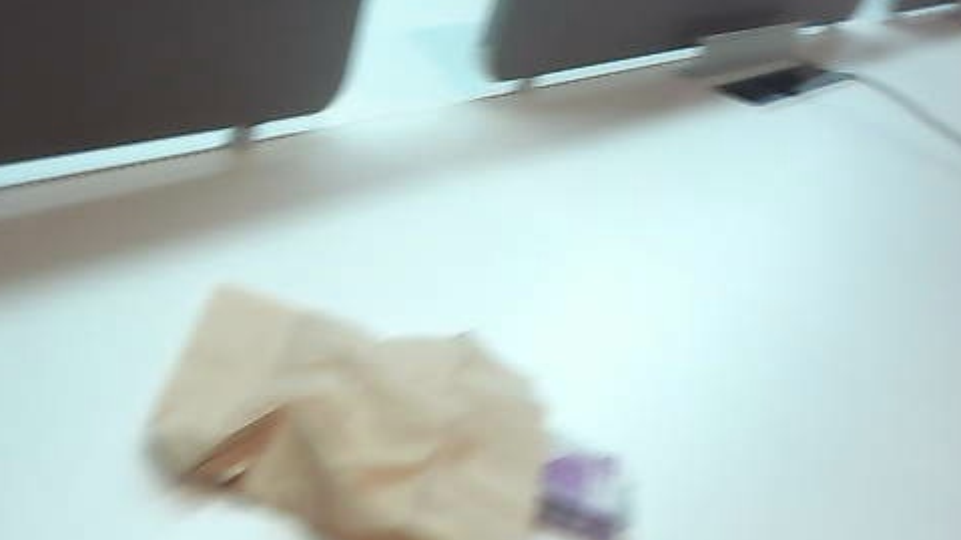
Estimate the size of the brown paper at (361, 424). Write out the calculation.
True span: about 20.2 cm
Opposite edges: (190, 339), (535, 512)
Apparent span = sqrt((535 - 190)^2 + (512 - 339)^2) = 386 px
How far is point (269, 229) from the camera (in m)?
0.622
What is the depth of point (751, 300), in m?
0.695
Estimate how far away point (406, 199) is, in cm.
71.1
